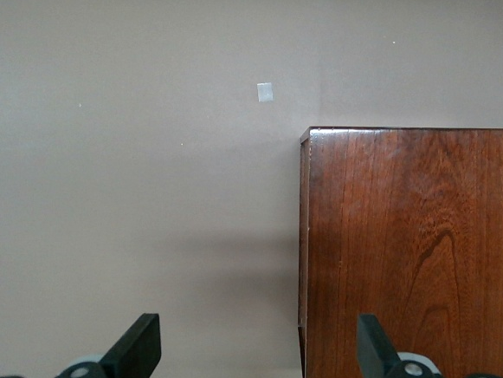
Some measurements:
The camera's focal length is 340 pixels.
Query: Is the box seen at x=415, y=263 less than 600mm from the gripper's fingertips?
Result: Yes.
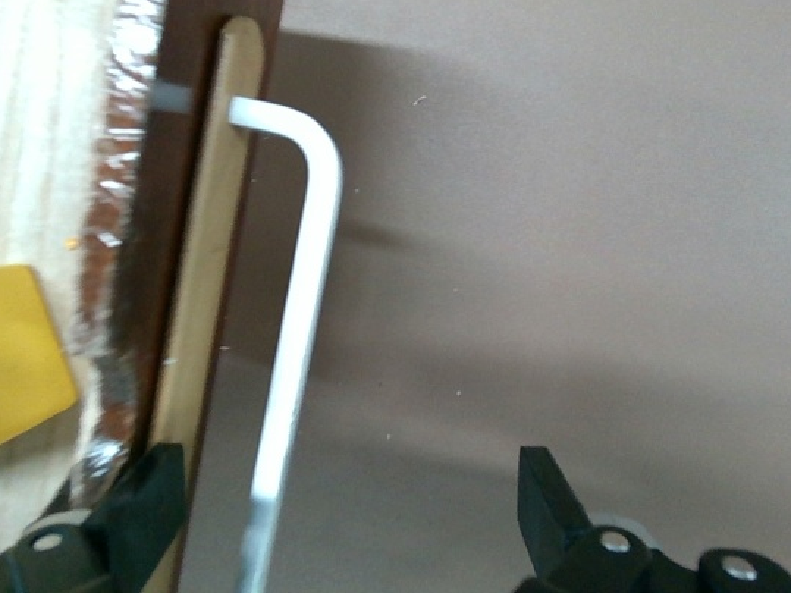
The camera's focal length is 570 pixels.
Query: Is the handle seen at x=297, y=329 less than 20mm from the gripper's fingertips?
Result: No.
